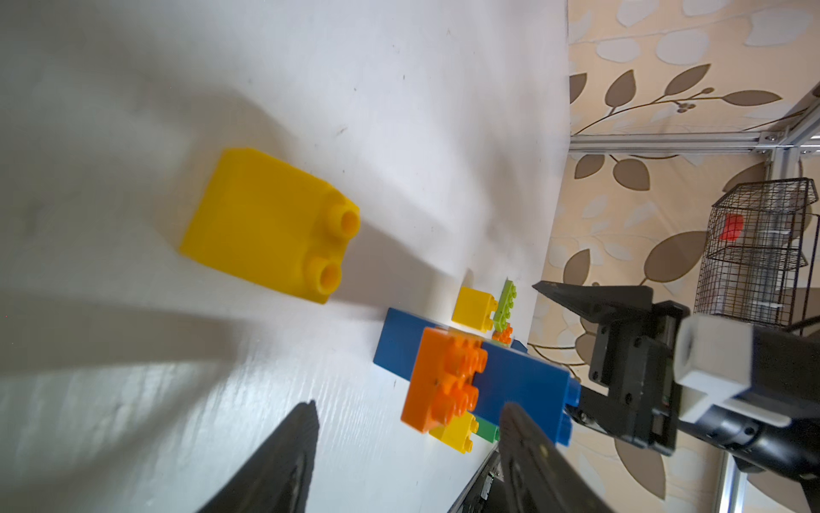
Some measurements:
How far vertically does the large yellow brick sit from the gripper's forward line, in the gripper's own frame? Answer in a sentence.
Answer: Move 0.059 m up.
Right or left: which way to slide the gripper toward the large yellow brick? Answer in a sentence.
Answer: I'd say left.
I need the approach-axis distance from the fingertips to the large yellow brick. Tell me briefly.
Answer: 0.009 m in the pointing direction.
